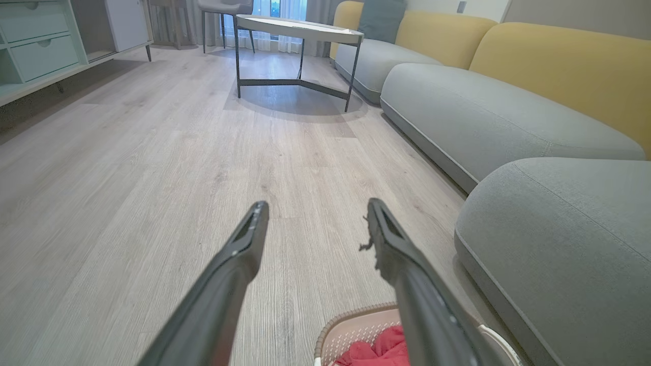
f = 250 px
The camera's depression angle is 36 deg.
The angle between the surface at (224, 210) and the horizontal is 0 deg.
